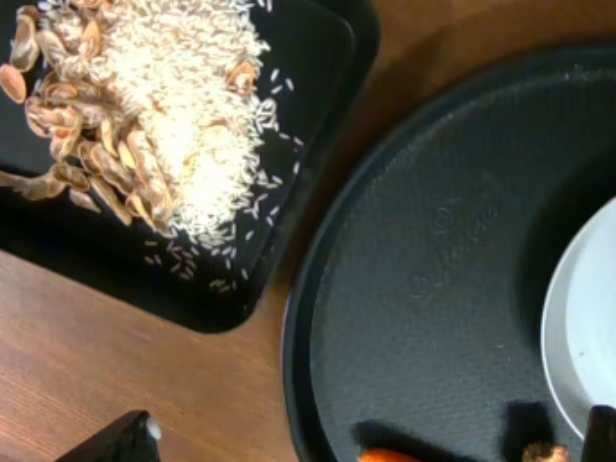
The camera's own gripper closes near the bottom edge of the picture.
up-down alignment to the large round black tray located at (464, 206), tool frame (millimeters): down 60
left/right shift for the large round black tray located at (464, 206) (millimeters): right 51
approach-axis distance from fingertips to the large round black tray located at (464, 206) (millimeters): 235
